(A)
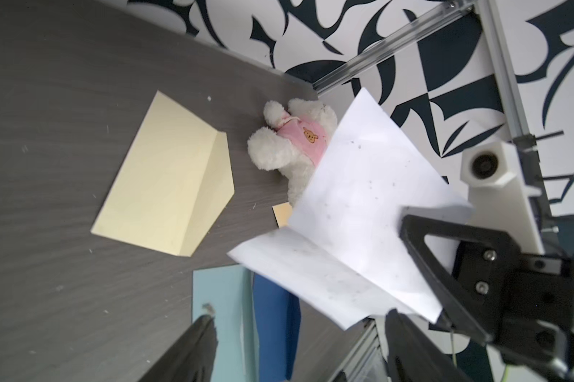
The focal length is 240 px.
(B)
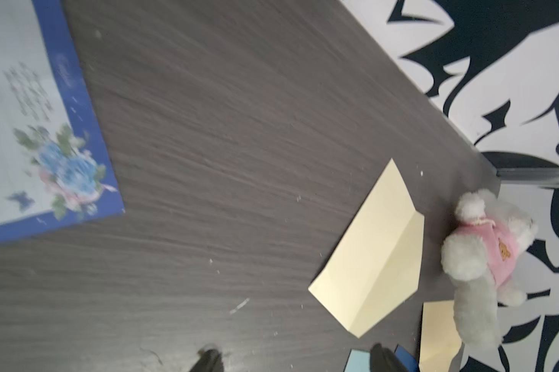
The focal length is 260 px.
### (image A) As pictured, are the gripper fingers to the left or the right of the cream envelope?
Right.

